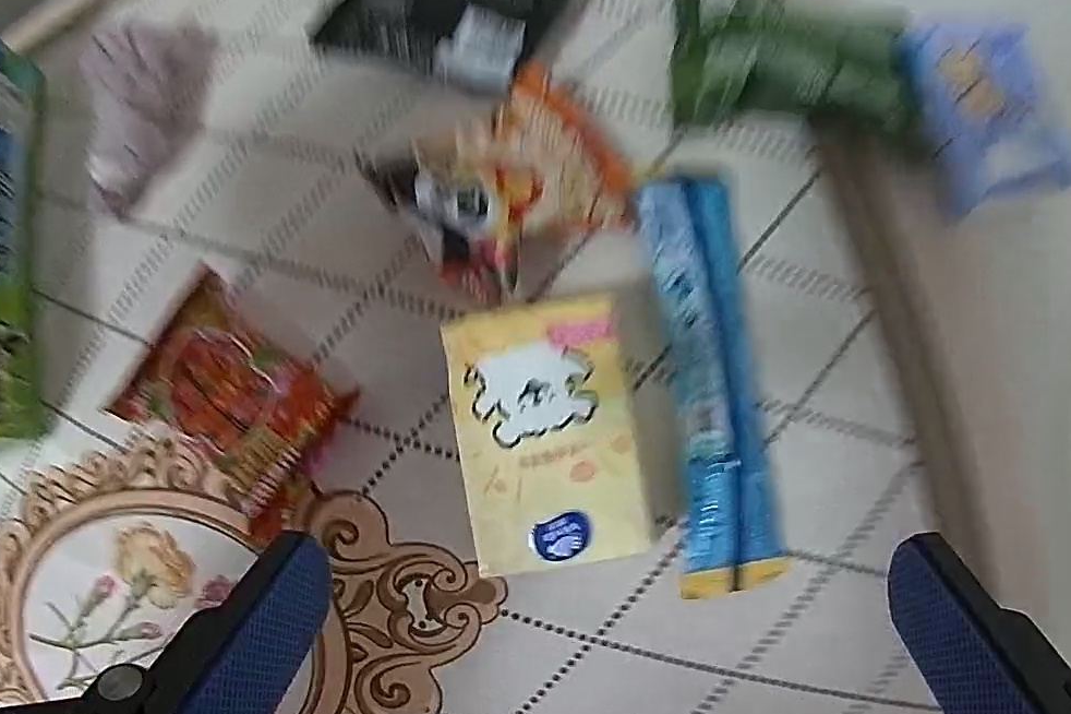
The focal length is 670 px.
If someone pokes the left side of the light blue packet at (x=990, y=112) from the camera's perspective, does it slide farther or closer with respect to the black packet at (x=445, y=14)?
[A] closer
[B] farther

B

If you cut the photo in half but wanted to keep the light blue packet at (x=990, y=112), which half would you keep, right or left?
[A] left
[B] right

B

